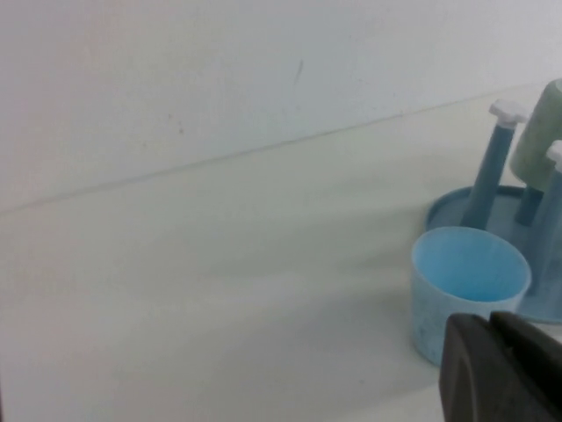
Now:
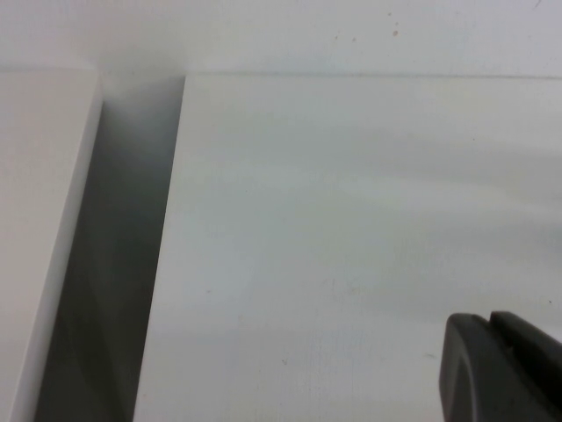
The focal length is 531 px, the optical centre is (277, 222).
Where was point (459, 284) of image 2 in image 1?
[266, 378]
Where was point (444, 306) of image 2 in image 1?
[257, 406]
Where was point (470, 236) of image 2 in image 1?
[268, 324]
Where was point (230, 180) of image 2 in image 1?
[38, 340]
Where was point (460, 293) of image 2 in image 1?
[268, 387]
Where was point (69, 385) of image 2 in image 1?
out of view
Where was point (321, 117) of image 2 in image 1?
[117, 237]
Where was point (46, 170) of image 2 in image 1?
out of view
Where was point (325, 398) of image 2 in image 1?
out of view
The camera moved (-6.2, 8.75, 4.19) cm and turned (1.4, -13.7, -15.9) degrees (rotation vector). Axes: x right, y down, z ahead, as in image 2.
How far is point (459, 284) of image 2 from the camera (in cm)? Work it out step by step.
In image 1: (266, 378)
Lens distortion: small
With the camera's turn undone = (266, 378) rotated by (-1.4, 13.7, 15.9) degrees = (348, 403)
Disparity in y = 403 - 284 = 119 px
Pixels from centre = 403 - 222 = 181 px
Depth = (focal length · move down - pixels from centre · move ahead) / disparity = (531 · 8.75 - 181 · 4.19) / 119 = (4646.25 - 758.39) / 119 = 3887.86 / 119 = 32.7 cm
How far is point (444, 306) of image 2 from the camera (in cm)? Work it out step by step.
In image 1: (257, 406)
Lens distortion: small
With the camera's turn undone = (257, 406) rotated by (-1.4, 13.7, 15.9) degrees = (331, 427)
Disparity in y = 427 - 306 = 121 px
Pixels from centre = 427 - 222 = 205 px
Depth = (focal length · move down - pixels from centre · move ahead) / disparity = (531 · 8.75 - 205 · 4.19) / 121 = (4646.25 - 858.95) / 121 = 3787.3 / 121 = 31.3 cm
